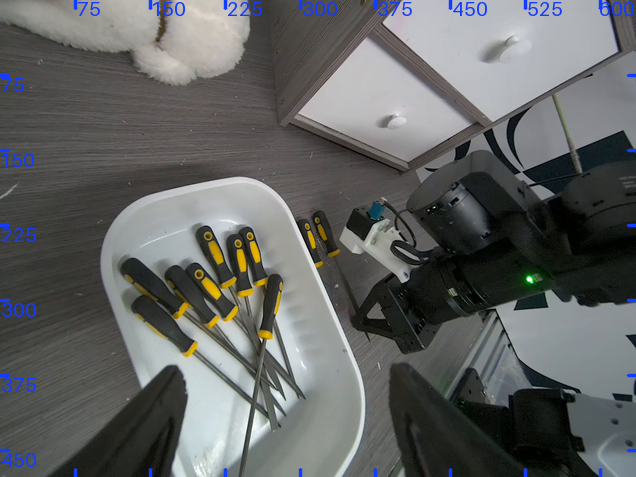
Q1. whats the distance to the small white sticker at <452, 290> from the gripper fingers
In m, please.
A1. 0.207

